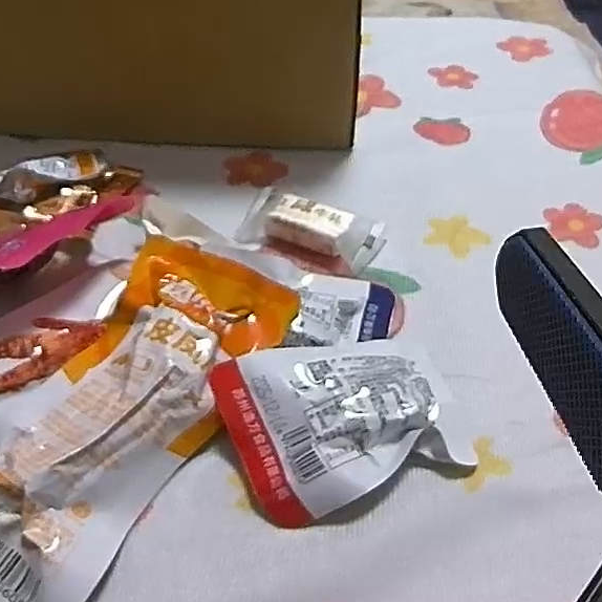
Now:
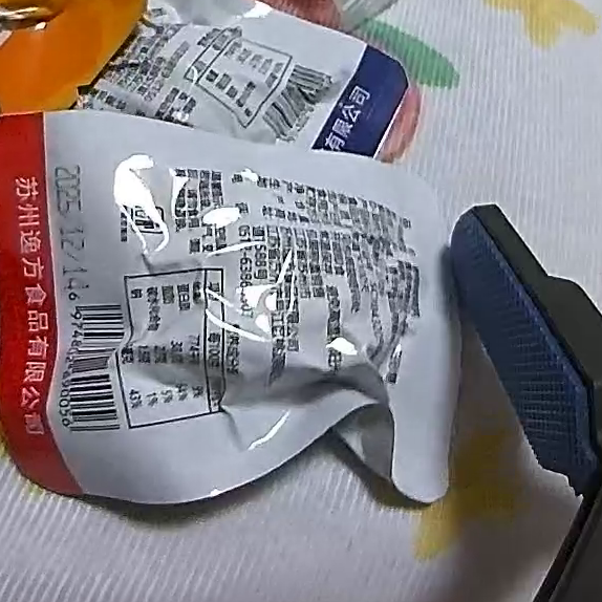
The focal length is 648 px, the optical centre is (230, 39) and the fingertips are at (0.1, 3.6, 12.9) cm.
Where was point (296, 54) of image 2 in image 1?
[337, 294]
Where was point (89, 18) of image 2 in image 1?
[270, 312]
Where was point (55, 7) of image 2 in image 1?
[251, 309]
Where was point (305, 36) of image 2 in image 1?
[339, 284]
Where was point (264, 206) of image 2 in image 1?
[349, 367]
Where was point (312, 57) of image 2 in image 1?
[345, 294]
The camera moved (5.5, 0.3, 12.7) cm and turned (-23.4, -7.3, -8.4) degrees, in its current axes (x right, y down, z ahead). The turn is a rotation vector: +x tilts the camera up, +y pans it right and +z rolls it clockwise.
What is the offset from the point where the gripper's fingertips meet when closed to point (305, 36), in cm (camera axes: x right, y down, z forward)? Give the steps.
Same point in image 1: (339, 284)
Lens distortion: noticeable, but triangulation still works here
Corrected for the turn = (339, 284) rotated by (23.4, 7.3, 8.4) degrees = (399, 30)
Disparity in x = 399 - 305 = 94 px
Pixels from centre = 399 - 230 = 169 px
Depth = (focal length * move right - pixels from centre * move ahead) / disparity = (648 * 5.5 - 169 * 12.7) / 94 = (3564 - 2146.3) / 94 = 1417.7 / 94 = 15.1 cm
Right of the camera = (x - centre x) * depth / focal length = (305 - 230) * 15.1 / 648 = 1.7 cm
Down from the camera = (y - centre y) * depth / focal length = (36 - 39) * 15.1 / 648 = -0.1 cm
Offset = (right, down, depth) - fingertips = (1.7, -0.1, 15.1) - (0.1, 3.6, 12.9) = (1.6, -3.7, 2.2) cm
Between the fingers? no
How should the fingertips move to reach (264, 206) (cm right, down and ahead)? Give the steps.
Same point in image 1: (349, 367)
Lens distortion: too large to triangulate
Depth by eye ≈ 10.1 cm
Right of the camera = (x - centre x) * depth / focal length = (264 - 230) * 10.1 / 648 = 0.5 cm
Down from the camera = (y - centre y) * depth / focal length = (206 - 39) * 10.1 / 648 = 2.6 cm
Offset = (right, down, depth) - fingertips = (0.5, 2.6, 10.1) - (0.1, 3.6, 12.9) = (0.4, -1.0, -2.8) cm
Between the fingers? maybe
